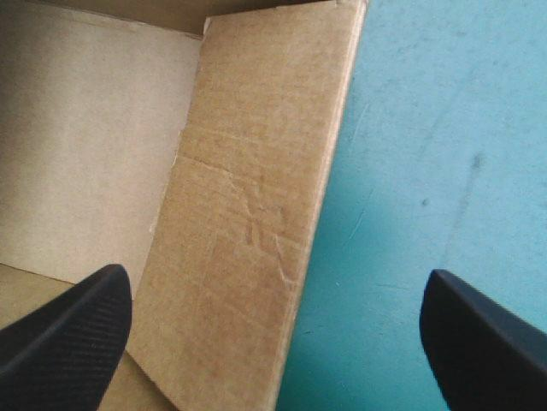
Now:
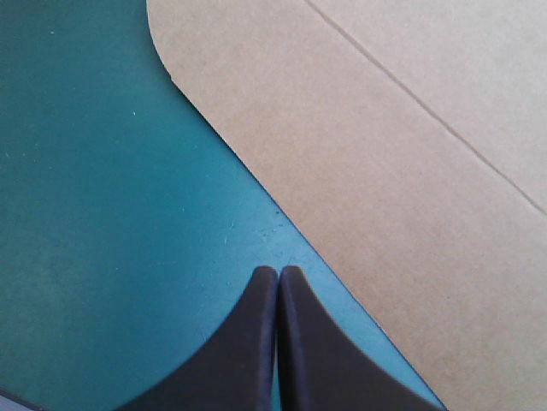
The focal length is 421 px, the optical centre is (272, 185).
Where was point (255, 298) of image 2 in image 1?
on the gripper
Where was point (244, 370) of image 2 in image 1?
on the gripper
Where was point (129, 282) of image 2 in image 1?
out of view
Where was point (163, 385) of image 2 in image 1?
on the gripper
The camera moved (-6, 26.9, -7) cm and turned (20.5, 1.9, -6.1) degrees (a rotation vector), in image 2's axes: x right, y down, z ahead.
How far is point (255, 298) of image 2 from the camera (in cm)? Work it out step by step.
In image 1: it moves with the camera, so can't triangulate
Depth by eye ≈ 9.7 cm
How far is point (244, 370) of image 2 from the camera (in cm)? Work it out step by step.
In image 1: it moves with the camera, so can't triangulate
Depth by eye ≈ 7.0 cm
